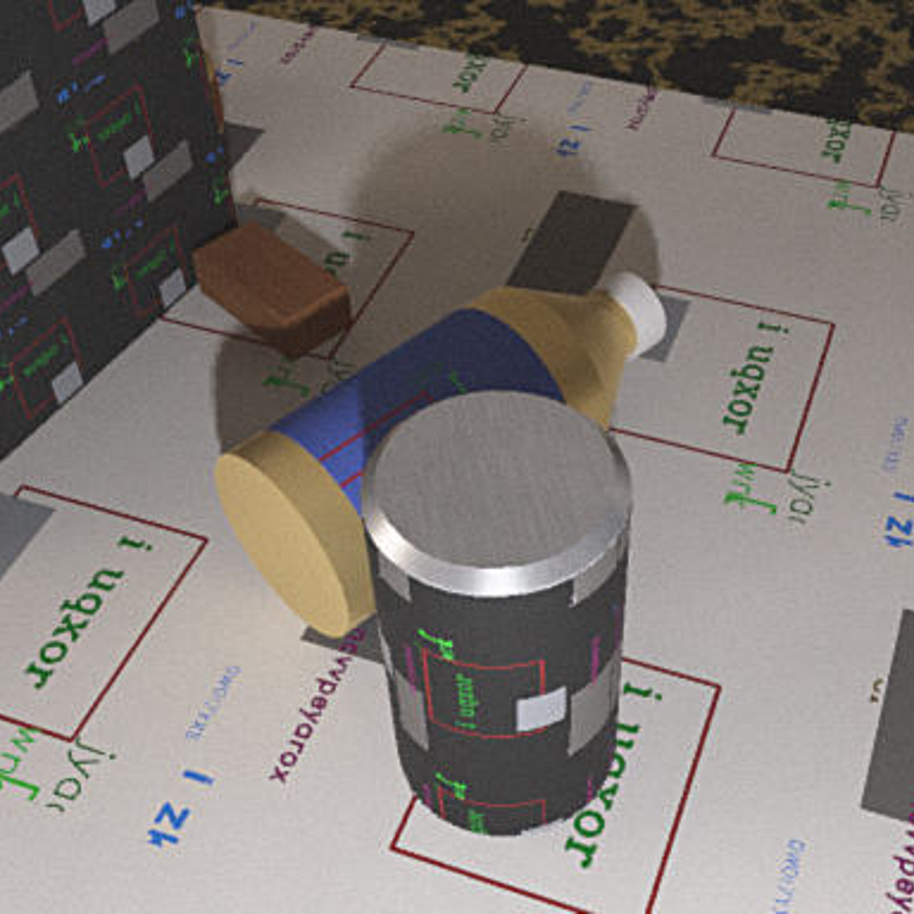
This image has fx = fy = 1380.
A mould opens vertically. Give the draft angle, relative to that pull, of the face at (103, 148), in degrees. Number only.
0
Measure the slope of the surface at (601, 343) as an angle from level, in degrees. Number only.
54
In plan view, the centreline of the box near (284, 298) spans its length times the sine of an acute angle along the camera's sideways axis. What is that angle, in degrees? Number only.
40
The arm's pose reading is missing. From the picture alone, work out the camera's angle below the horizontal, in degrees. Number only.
47
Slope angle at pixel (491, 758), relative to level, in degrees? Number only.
90
